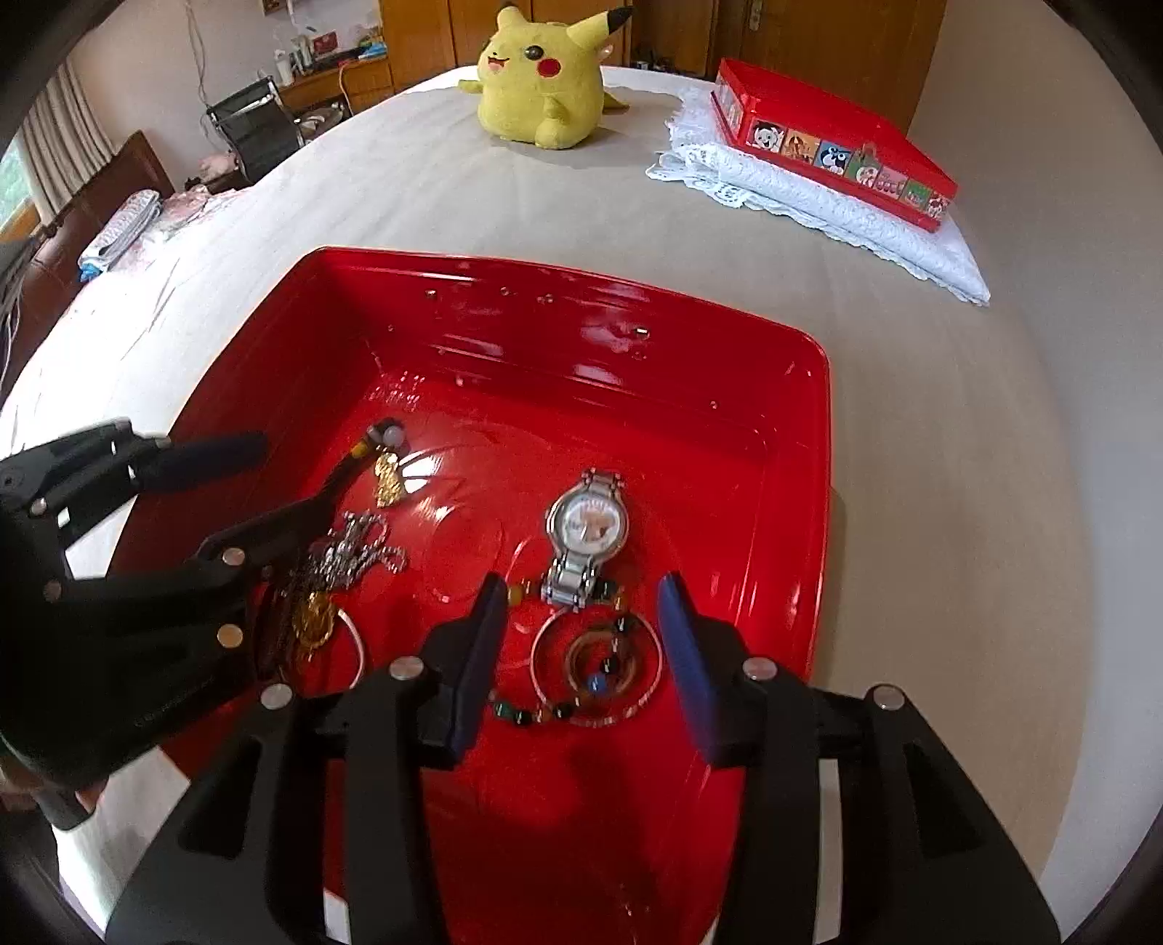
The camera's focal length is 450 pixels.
Ignore everything else; how wide is the silver watch? -> ~27 millimeters
Quick one: the gold charm at pixel (389, 490) or the yellow Pikachu plush, which is farther out from the camera? -> the yellow Pikachu plush
Taking depth into account, what's the distance between the silver watch at pixel (587, 523) and the gold charm at pixel (389, 490)? -> ~92 millimeters
